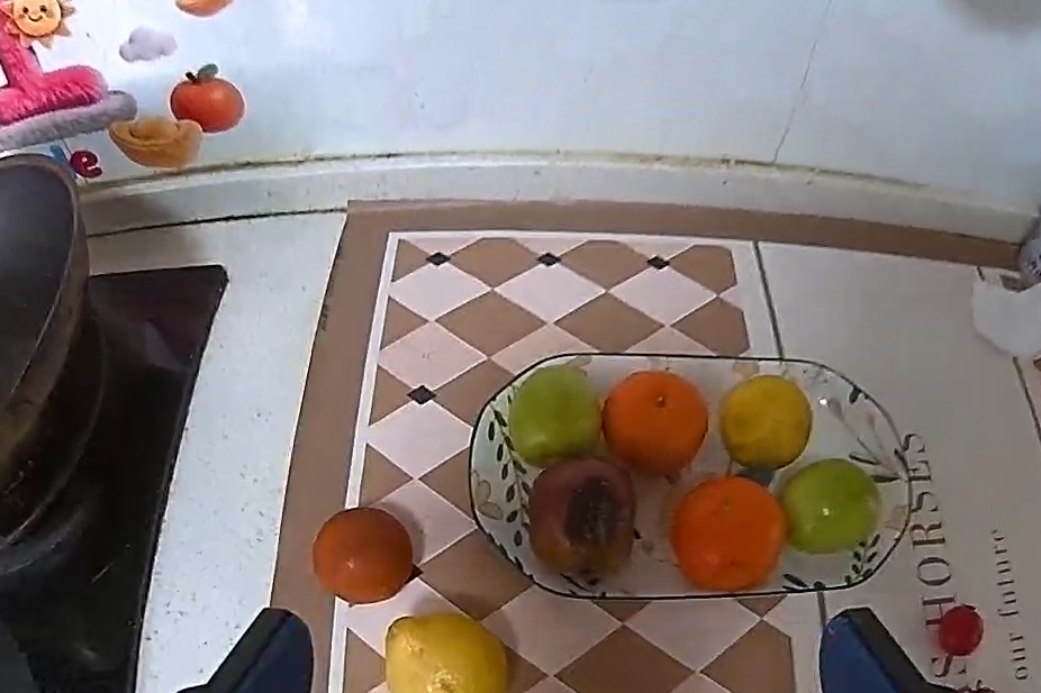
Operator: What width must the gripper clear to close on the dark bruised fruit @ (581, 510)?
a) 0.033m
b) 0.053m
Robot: b) 0.053m
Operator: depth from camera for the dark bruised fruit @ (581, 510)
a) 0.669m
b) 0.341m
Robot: b) 0.341m
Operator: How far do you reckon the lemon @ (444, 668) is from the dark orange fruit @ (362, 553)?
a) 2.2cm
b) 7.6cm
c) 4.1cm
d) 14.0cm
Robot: b) 7.6cm
